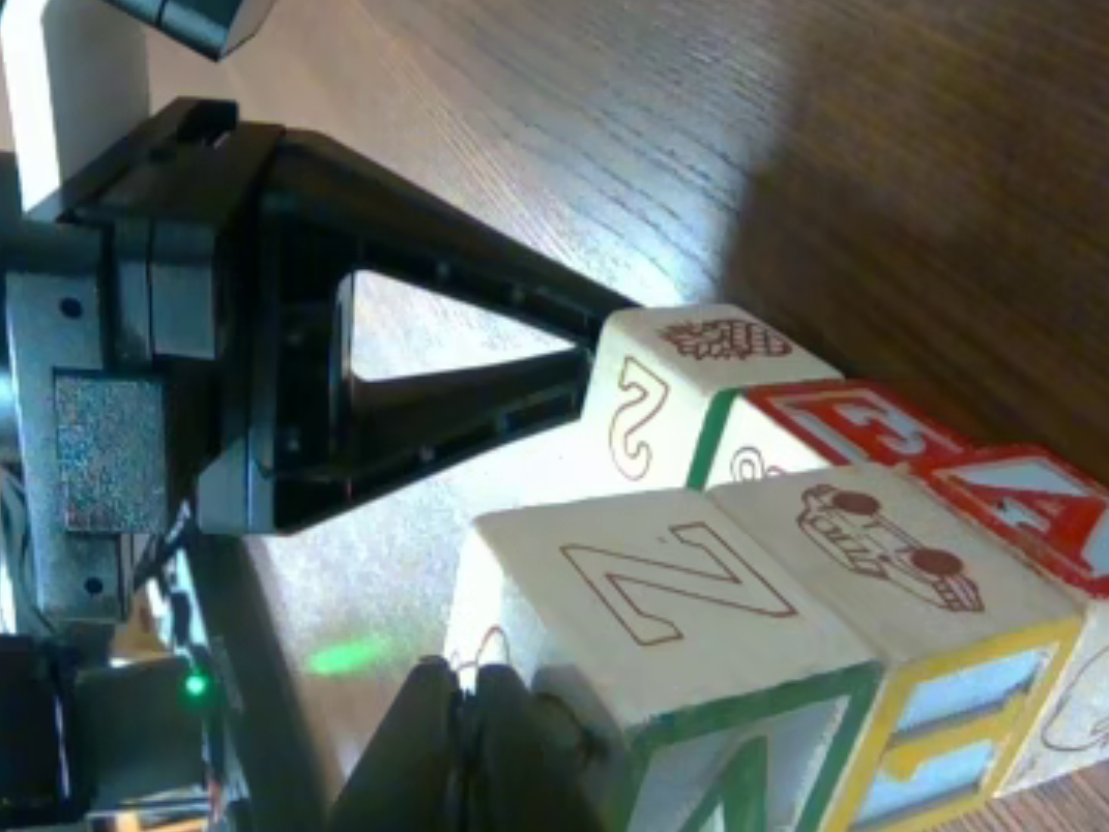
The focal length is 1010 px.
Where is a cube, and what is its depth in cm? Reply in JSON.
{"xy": [700, 672], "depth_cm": 9.0}
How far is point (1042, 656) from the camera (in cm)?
10.8
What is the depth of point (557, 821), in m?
0.06
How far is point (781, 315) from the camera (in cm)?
18.7
